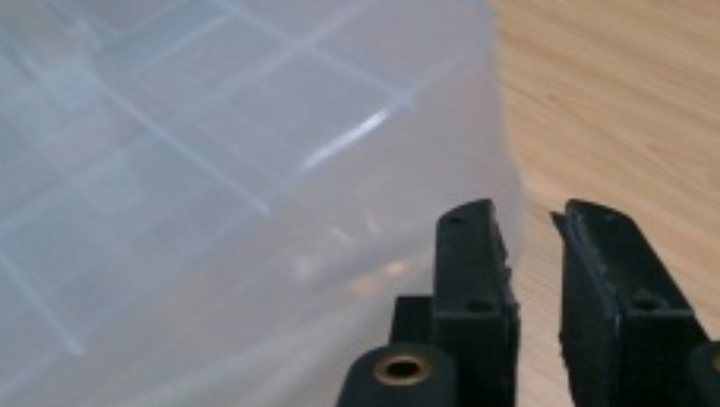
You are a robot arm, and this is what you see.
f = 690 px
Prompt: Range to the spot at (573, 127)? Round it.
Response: 0.40 m

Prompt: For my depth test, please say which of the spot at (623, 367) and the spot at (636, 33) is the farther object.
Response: the spot at (636, 33)

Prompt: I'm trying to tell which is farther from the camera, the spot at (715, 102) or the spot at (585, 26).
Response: the spot at (585, 26)

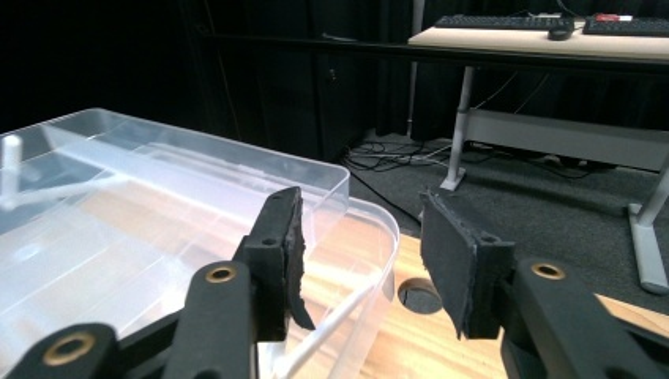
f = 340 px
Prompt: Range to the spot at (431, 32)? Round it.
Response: 1.18 m

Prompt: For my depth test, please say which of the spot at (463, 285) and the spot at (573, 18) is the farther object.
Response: the spot at (573, 18)

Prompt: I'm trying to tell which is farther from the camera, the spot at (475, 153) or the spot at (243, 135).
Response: the spot at (475, 153)

